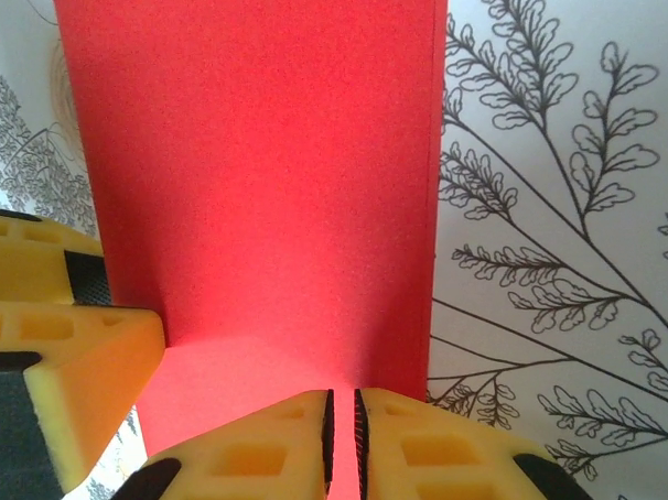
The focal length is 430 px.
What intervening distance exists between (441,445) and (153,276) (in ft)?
0.282

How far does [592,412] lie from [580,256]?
0.028 metres

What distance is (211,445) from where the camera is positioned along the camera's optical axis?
0.068 m

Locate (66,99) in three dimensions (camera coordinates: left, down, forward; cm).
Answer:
(8.4, -4.7, 13.5)

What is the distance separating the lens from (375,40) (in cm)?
7.2

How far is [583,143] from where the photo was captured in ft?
0.199

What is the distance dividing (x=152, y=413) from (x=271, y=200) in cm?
9.3

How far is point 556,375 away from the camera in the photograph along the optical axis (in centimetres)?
7.3

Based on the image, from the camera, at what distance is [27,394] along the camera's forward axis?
81mm

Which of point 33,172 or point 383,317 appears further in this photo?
point 33,172

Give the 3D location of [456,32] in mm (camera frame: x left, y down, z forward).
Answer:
(-19, -34, 65)

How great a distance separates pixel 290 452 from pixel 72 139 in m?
0.127

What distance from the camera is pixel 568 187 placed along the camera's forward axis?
63mm

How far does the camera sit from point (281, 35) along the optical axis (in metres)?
0.080

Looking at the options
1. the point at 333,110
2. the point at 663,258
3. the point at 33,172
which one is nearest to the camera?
the point at 663,258

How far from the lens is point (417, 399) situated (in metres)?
0.091

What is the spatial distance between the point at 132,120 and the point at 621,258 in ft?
0.346

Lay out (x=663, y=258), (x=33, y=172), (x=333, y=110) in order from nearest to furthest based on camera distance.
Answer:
(x=663, y=258)
(x=333, y=110)
(x=33, y=172)

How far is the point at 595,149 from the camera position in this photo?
60mm

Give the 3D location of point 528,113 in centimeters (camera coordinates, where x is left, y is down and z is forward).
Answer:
(-2.9, -2.0, 6.3)

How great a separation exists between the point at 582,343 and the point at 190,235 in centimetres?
8.7

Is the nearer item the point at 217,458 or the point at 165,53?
the point at 217,458

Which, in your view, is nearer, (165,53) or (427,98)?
(427,98)
